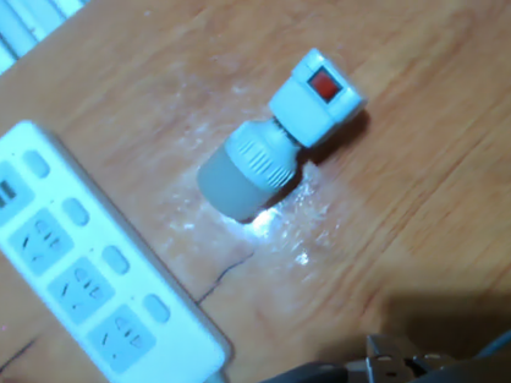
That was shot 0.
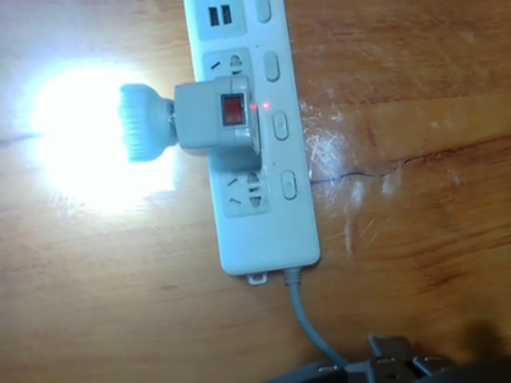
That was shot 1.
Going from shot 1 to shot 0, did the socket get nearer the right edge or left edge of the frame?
left edge
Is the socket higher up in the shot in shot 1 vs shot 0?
yes
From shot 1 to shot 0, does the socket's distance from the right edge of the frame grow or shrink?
grow
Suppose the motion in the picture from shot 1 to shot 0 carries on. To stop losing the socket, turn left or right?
left
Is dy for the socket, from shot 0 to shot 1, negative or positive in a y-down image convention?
negative
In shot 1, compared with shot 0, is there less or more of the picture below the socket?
more
